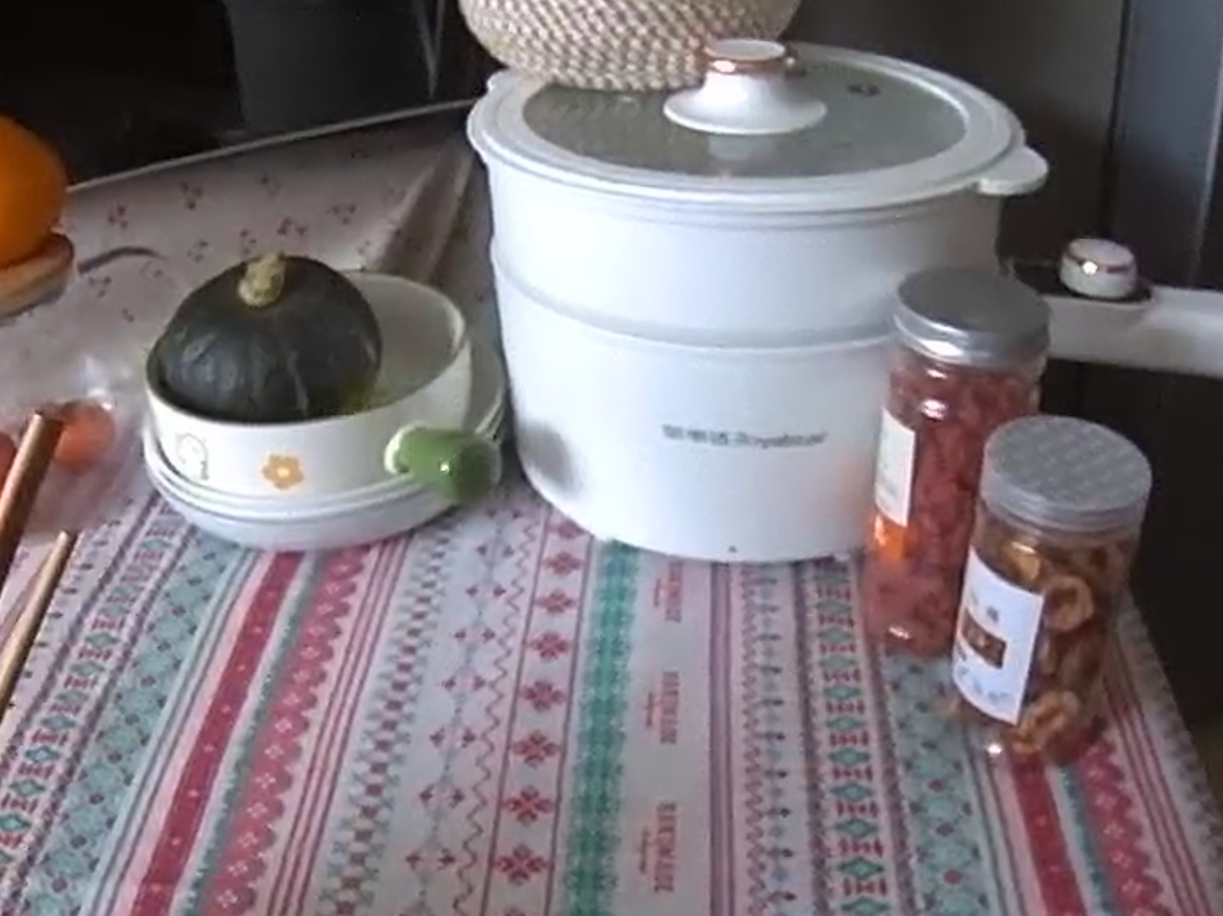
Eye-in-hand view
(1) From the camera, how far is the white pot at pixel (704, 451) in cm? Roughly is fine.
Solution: 54
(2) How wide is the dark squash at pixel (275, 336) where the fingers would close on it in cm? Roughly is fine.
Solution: 10
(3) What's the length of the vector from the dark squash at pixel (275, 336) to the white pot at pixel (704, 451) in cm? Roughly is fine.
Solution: 20
